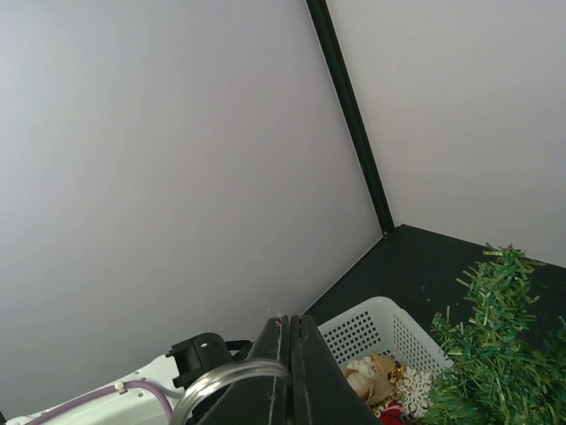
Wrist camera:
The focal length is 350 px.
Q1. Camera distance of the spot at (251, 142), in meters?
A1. 0.760 meters, roughly.

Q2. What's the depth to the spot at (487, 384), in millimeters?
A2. 251 millimeters or so.

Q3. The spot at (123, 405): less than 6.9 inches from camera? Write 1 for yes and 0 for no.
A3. 0

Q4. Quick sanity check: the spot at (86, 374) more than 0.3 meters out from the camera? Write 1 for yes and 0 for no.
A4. 1

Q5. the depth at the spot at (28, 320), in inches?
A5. I'd estimate 23.2 inches.

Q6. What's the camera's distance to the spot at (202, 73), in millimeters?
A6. Somewhere near 669 millimeters.

